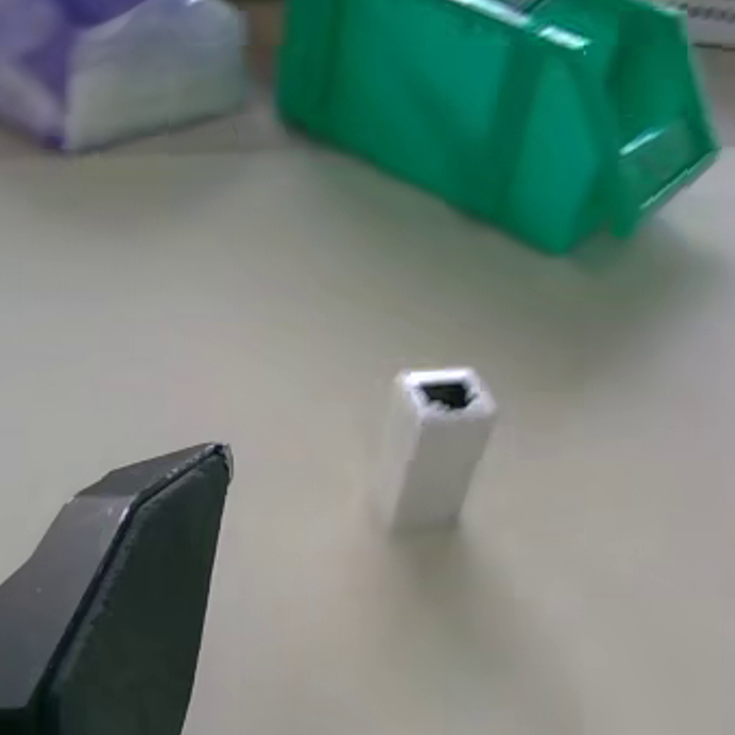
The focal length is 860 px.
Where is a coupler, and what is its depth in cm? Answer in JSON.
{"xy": [442, 450], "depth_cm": 19.0}
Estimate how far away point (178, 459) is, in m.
0.10
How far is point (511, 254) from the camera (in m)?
0.33
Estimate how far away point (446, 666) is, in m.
0.18
